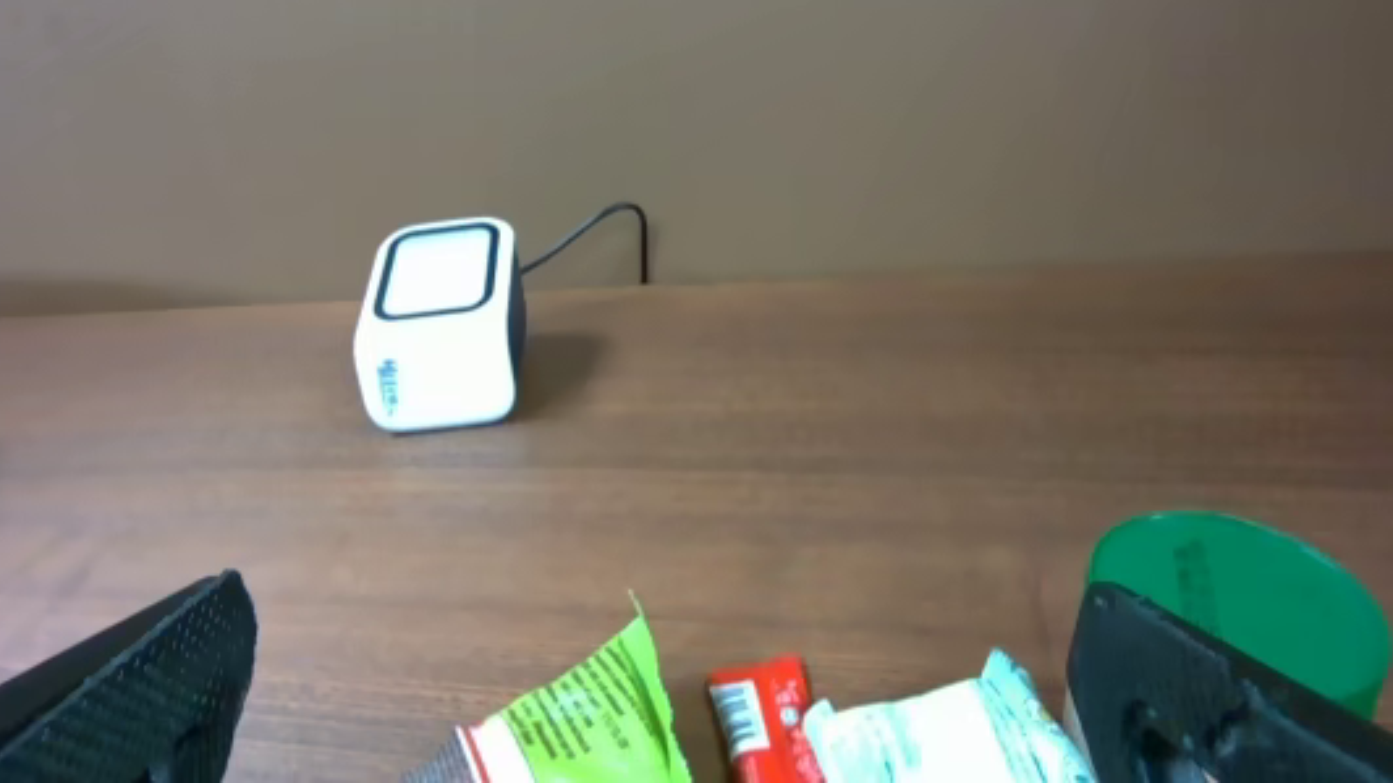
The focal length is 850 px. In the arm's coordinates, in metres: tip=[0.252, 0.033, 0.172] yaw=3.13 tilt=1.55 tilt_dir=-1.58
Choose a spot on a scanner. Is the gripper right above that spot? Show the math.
Scanner: at (446, 326)
Where the gripper would land: below the picture
Error right in the picture ~ -0.141 m
Error up in the picture ~ 0.359 m
Picture right, in the arm's axes = (cos(yaw), sin(yaw)) = (cos(3.13), sin(3.13)) = (-1.000, 0.012)
Picture up, in the arm's axes = (-sin(yaw), cos(yaw)) = (-0.012, -1.000)
Move = error right * picture right + error up * picture up = -0.141 * (-1.000, 0.012) + 0.359 * (-0.012, -1.000) = (0.137, -0.361) m
New position = tip + move = (0.252, 0.033) + (0.137, -0.361) = (0.389, -0.328) m
Length of the move = sqrt(0.137**2 + (-0.361)**2) = 0.386 m
Lined up (within 0.02 m)? 0.386 >= 0.02, so no
